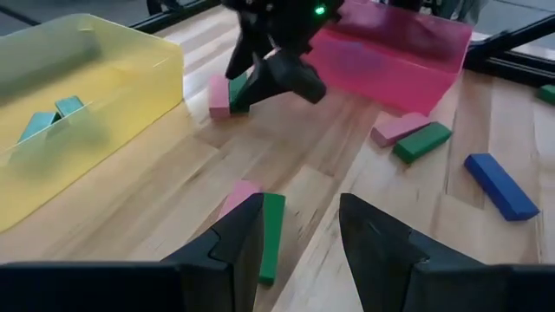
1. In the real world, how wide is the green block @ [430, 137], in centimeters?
2.6 centimeters.
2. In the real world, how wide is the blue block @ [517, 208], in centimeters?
2.9 centimeters.
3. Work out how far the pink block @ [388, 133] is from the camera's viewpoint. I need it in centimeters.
32.6 centimeters.
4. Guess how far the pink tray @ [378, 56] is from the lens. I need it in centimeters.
34.2 centimeters.
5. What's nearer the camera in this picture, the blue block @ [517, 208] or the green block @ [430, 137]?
The blue block.
